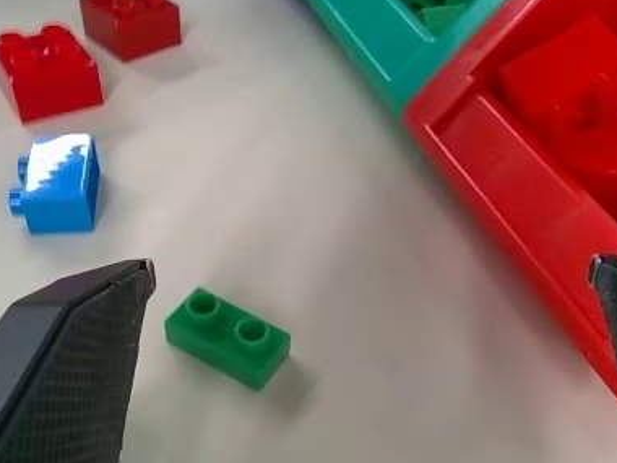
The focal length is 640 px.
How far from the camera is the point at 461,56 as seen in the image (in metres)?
0.210

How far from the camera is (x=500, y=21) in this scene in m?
0.204

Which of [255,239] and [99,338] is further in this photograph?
[255,239]

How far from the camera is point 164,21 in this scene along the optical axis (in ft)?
0.961

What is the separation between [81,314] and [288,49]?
257 millimetres

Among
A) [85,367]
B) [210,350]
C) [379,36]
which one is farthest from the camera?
[379,36]

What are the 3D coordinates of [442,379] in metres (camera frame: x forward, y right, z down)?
(0.183, 0.039, 0.043)

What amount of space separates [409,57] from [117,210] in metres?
0.118

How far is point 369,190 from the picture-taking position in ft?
0.802

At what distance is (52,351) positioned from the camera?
6.9 cm

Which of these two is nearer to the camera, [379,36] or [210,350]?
[210,350]

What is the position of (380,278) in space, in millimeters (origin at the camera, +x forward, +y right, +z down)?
(212, 24, 16)

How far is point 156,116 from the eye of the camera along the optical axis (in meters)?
0.268

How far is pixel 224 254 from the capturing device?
0.217m

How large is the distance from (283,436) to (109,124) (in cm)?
15.1

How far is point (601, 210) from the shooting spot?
0.557 feet

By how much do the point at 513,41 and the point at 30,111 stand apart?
0.583 ft

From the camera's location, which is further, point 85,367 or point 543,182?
point 543,182

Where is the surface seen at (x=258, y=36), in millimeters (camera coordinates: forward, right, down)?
(320, -24, -96)

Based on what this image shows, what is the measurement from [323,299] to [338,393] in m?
0.035

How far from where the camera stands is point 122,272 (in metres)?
0.092

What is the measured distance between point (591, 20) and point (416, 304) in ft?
0.343

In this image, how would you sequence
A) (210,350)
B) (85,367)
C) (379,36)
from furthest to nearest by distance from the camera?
(379,36), (210,350), (85,367)
